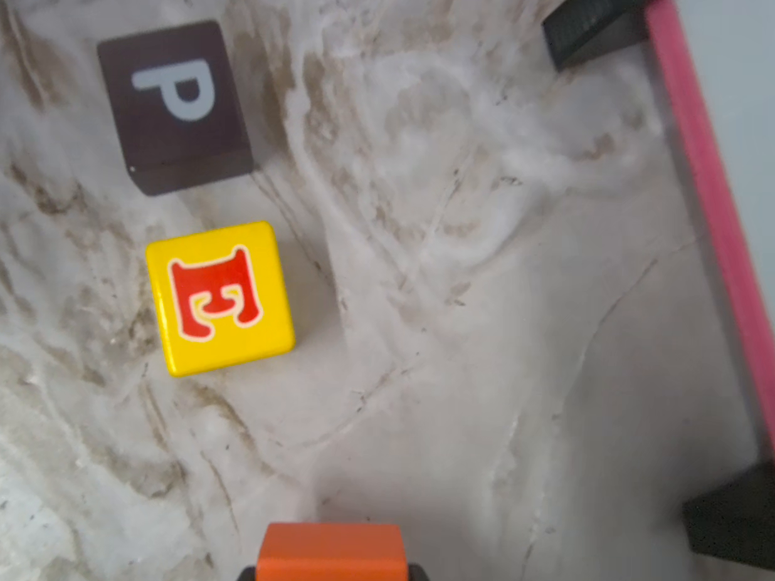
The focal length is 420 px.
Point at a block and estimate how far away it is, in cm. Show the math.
Pixel: (167, 73)
Endpoints: (114, 122), (236, 92)
Span in pixels = √((236 − 114)² + (122 − 92)²) = 126 px
Physical span ≈ 2.9 cm
Distance from the camera = focal length × physical span ÷ span in pixels = 420 × 2.9 ÷ 126 = 9.7 cm
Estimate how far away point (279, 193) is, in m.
0.12
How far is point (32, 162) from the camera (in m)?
0.11
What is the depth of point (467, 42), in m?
0.12
